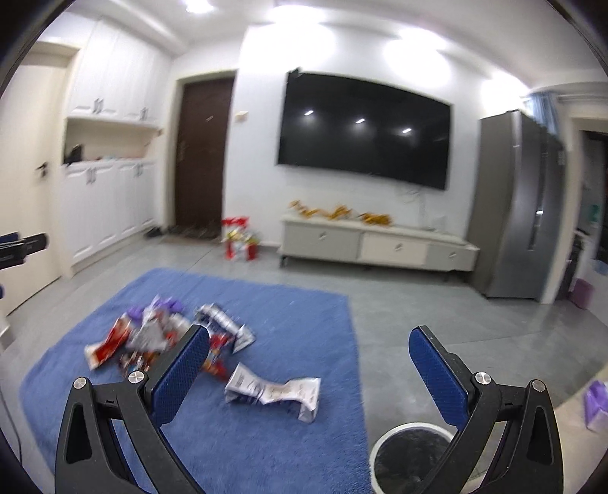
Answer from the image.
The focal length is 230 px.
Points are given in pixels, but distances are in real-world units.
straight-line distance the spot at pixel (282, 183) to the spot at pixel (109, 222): 176.8 cm
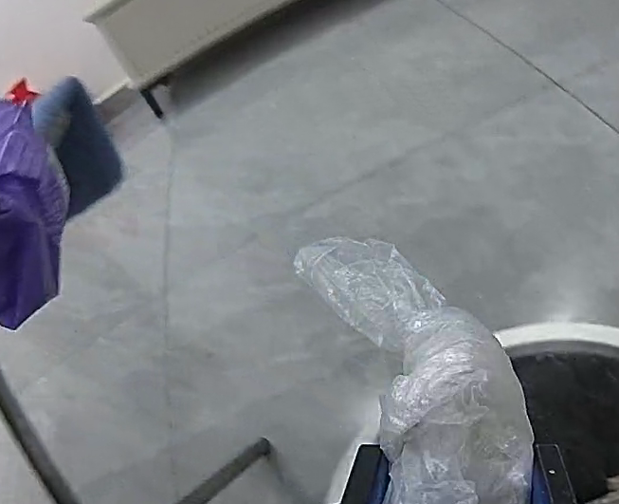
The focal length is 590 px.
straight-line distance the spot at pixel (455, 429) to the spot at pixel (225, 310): 83.9 cm
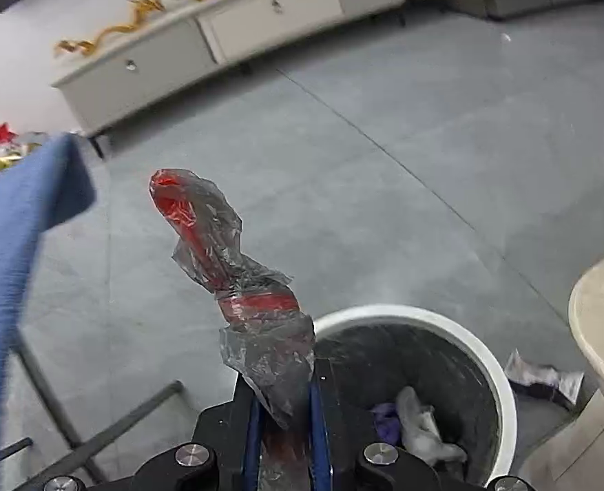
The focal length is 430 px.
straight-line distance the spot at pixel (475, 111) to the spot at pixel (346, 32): 108.4 cm
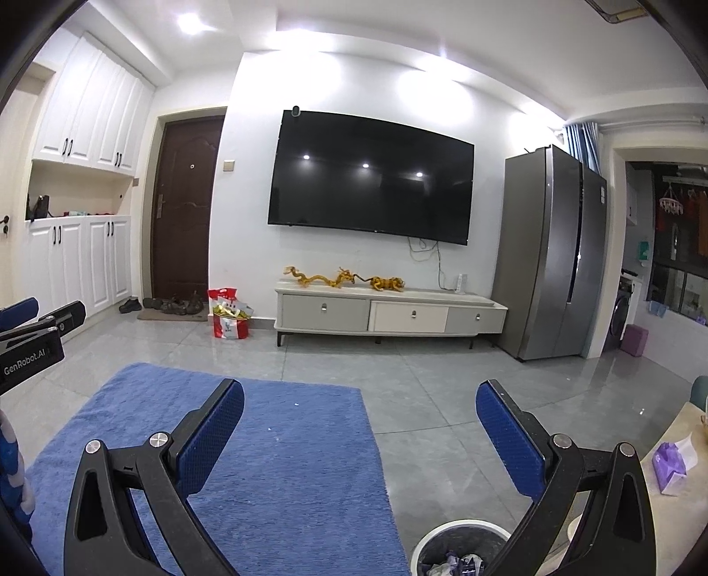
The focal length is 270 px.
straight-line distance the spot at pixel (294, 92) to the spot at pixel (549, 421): 278.1 cm
